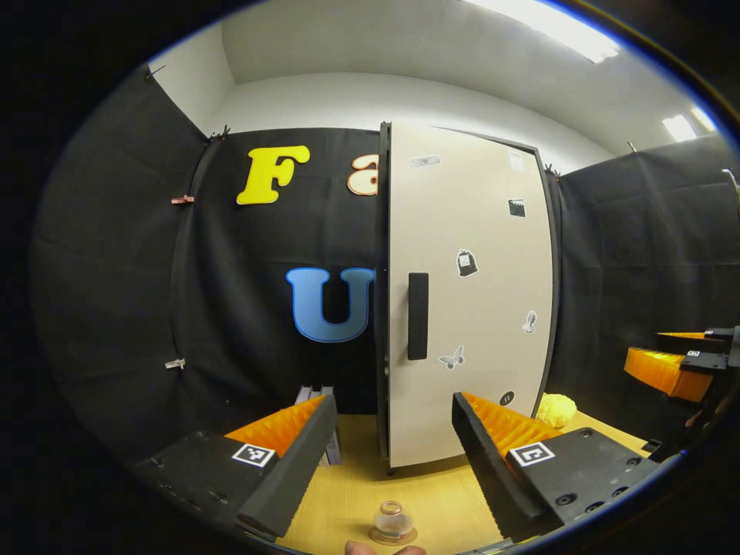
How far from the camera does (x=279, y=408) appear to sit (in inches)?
31.65

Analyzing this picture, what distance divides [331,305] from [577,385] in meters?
1.34

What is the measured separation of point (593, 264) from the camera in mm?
913

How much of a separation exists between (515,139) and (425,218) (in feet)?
4.01

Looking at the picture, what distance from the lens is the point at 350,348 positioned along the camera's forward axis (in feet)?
2.75

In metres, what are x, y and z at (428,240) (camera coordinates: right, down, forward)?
(0.092, -0.066, 0.377)

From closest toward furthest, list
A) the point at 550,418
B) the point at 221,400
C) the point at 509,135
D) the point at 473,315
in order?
the point at 473,315, the point at 550,418, the point at 221,400, the point at 509,135

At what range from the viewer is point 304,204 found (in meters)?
0.87

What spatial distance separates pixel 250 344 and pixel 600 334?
5.311ft

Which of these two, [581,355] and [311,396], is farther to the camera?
[581,355]

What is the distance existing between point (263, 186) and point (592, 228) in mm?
1649

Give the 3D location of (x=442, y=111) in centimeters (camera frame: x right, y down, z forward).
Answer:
(35.0, -98.6, 96.4)

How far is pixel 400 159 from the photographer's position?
37.6 cm

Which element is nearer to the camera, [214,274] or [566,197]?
[214,274]

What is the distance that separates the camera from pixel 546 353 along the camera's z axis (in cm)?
40.0

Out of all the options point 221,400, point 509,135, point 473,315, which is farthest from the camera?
point 509,135

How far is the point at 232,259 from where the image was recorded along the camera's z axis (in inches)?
32.23

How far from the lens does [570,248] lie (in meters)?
1.07

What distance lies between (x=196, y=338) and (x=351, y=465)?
29.47 inches

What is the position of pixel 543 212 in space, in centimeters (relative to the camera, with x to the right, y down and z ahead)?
(36.8, -16.3, 41.6)

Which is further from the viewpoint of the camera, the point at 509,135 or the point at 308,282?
the point at 509,135

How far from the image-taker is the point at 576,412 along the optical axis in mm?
550

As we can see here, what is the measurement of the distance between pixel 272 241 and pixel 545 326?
0.88 meters
